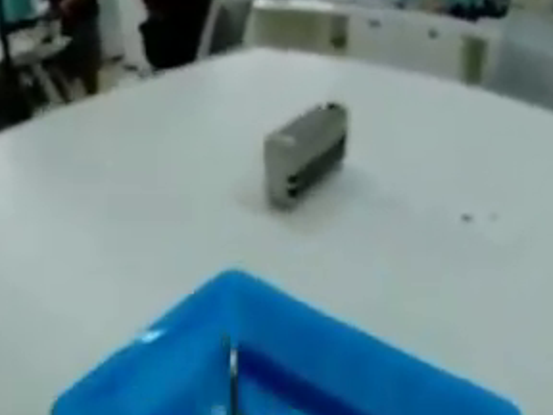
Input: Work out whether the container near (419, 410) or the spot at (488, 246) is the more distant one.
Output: The spot at (488, 246), it's more distant.
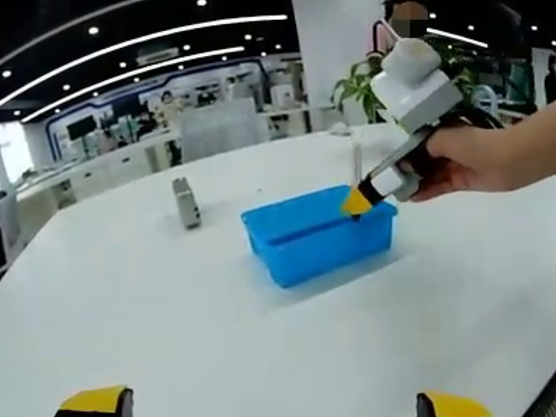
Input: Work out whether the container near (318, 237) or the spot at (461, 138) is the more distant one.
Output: The container near (318, 237), it's more distant.
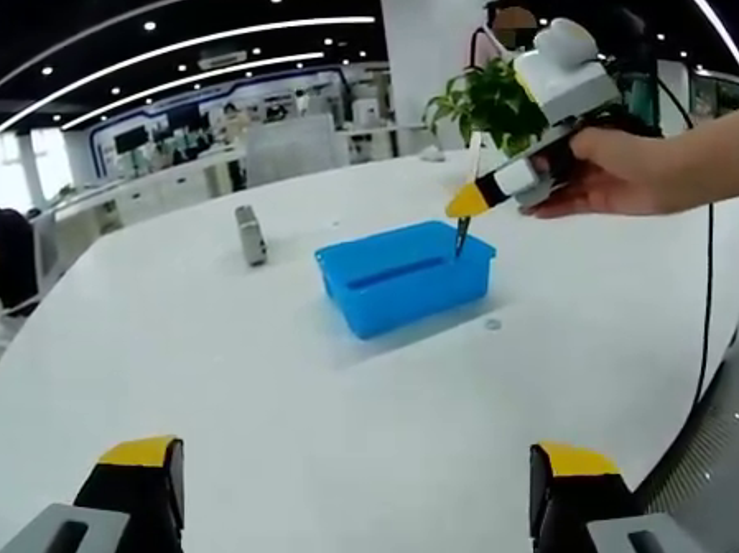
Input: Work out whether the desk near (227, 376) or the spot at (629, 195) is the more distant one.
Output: The desk near (227, 376), it's more distant.
